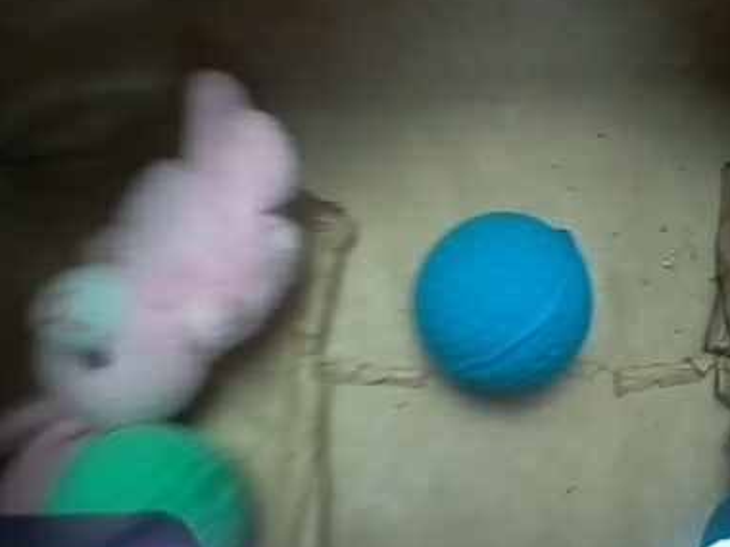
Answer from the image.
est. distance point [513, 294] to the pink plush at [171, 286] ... 7.1 centimeters
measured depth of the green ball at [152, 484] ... 12.4 centimeters
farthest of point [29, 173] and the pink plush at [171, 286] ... point [29, 173]
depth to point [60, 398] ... 14.1 centimeters
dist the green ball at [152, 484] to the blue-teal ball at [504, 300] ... 7.9 centimeters
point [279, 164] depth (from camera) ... 14.2 centimeters
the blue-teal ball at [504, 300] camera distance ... 12.7 centimeters
